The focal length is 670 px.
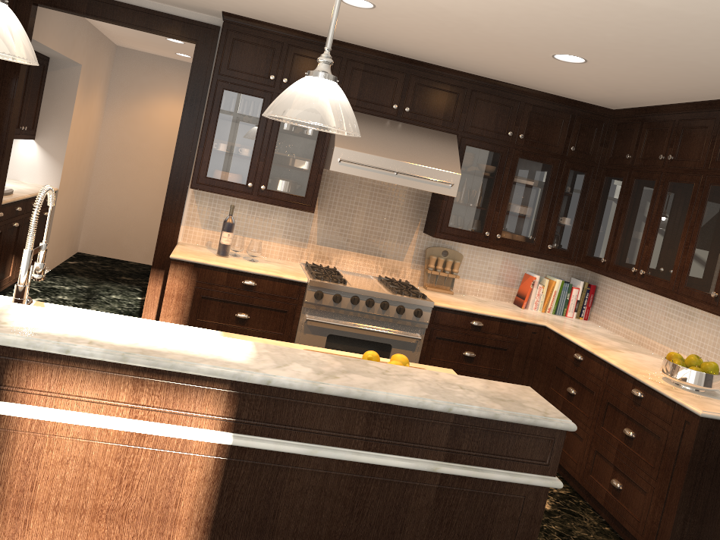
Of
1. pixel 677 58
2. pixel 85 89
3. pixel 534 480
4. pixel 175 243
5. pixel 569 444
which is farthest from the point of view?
pixel 85 89

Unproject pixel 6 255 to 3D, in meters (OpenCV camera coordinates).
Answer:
(-2.95, -0.12, 5.56)

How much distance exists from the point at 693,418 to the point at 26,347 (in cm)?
310

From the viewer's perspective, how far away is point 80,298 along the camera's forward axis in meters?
6.27

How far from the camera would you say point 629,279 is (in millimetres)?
4654

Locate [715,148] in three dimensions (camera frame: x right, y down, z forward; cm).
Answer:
(214, -73, 402)

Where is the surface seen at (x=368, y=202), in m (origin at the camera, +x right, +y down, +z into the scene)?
(0.07, -0.53, 5.24)

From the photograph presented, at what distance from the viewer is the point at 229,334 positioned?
2.88 metres

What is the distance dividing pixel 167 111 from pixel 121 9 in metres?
3.58

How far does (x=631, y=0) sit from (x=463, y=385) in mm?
1661

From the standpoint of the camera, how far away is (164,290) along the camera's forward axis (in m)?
5.06

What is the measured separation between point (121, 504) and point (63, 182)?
564cm

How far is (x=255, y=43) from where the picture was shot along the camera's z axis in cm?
458

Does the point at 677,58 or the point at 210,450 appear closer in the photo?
the point at 210,450

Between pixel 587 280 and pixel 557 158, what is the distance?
116cm

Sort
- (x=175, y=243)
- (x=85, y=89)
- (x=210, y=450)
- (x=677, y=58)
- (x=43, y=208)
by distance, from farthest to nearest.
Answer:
(x=85, y=89) → (x=43, y=208) → (x=175, y=243) → (x=677, y=58) → (x=210, y=450)

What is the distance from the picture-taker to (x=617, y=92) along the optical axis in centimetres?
445

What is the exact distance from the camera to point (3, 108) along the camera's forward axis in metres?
4.63

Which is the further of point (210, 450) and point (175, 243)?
point (175, 243)

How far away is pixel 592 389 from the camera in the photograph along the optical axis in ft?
14.2

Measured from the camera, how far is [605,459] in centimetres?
412

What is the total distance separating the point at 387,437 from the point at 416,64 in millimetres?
3450

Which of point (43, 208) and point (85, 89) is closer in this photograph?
point (43, 208)
